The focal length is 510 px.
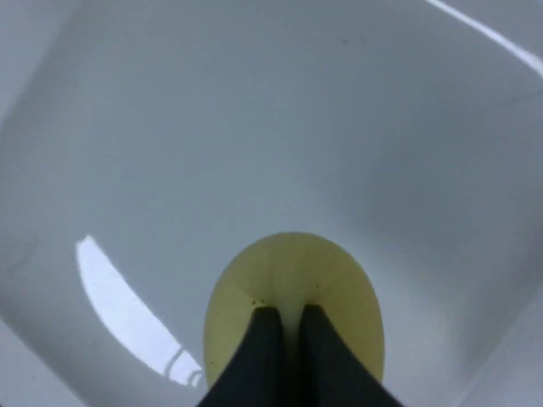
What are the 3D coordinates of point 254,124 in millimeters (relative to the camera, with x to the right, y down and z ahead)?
(-8, -37, 241)

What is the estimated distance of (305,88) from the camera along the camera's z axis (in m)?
0.236

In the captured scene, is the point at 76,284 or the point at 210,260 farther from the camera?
the point at 76,284

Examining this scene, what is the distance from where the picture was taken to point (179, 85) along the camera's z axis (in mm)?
258

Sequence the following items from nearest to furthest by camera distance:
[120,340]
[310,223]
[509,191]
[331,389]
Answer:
1. [331,389]
2. [509,191]
3. [310,223]
4. [120,340]

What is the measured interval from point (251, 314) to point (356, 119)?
13.4 cm

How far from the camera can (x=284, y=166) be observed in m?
0.234

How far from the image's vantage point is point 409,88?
8.66 inches

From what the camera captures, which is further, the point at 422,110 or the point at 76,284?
the point at 76,284

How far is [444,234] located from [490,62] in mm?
71

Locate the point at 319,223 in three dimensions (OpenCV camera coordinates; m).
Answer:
(0.021, 0.009, 0.224)

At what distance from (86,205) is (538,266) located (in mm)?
211

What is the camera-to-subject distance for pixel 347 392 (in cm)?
7.9

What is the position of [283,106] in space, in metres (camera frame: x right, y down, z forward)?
(0.005, -0.045, 0.238)

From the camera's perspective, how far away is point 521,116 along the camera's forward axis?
202 millimetres

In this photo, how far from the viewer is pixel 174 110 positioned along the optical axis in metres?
0.257

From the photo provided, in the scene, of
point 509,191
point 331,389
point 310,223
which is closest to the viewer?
point 331,389

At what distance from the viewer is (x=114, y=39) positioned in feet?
0.900

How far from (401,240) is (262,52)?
110mm

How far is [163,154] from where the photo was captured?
0.255m

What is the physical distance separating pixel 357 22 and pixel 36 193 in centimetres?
18.7

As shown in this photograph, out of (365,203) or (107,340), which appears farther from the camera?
(107,340)

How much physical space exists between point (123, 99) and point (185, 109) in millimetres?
37
